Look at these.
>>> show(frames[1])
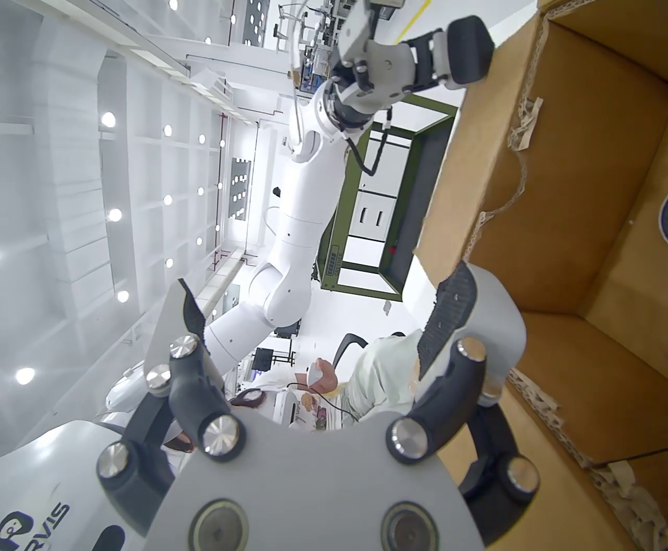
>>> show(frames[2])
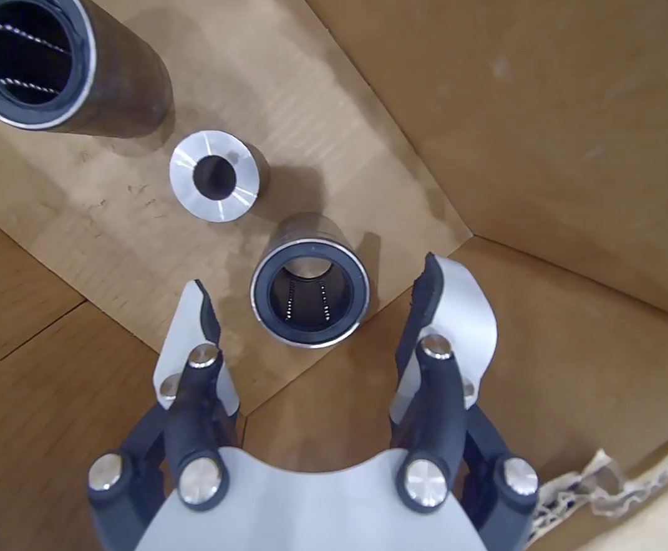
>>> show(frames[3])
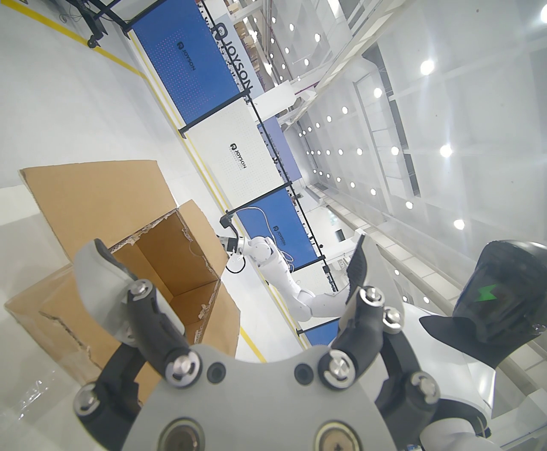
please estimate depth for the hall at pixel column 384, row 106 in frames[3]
4680 mm
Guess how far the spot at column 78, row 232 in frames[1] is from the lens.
3743 mm
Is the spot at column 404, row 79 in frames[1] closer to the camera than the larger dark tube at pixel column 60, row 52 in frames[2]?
no
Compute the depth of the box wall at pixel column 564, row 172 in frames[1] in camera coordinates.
192 mm
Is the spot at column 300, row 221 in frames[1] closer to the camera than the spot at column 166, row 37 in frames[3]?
yes
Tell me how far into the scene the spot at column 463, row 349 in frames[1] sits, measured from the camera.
70 mm
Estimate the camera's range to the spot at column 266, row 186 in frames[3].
3157 mm
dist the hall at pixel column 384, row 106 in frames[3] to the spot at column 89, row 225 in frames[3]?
6151 mm
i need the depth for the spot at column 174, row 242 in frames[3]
534 mm
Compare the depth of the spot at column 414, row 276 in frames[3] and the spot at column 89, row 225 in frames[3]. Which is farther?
the spot at column 414, row 276 in frames[3]
